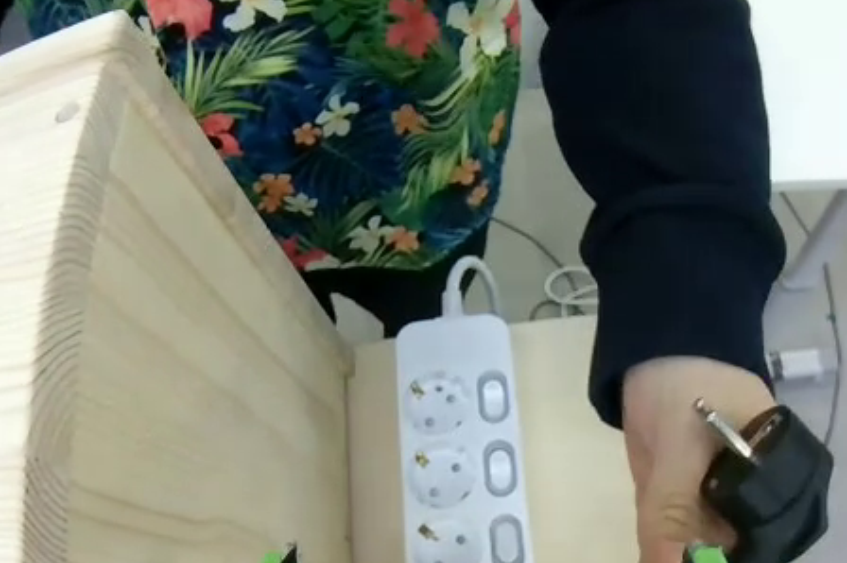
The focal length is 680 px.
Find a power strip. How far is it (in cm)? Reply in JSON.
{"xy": [469, 560], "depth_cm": 35.4}
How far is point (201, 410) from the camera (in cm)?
22.1
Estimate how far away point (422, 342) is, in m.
0.402
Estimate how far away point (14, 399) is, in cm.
13.1
